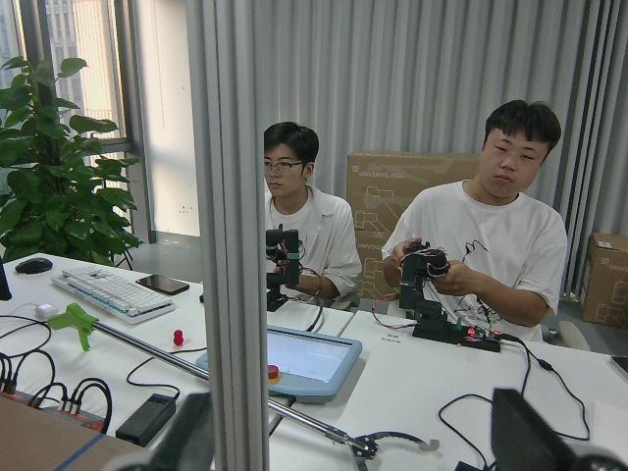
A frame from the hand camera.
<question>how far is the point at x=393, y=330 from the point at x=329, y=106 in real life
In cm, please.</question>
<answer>253.6 centimetres.</answer>
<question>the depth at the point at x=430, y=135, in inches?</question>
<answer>126.0 inches.</answer>
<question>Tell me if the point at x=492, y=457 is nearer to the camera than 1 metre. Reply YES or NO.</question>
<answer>YES.</answer>
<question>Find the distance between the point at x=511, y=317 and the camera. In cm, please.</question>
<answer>118.9 centimetres.</answer>
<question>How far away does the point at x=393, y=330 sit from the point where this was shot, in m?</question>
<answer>1.160 metres.</answer>
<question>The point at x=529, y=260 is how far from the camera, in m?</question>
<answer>1.268 metres.</answer>
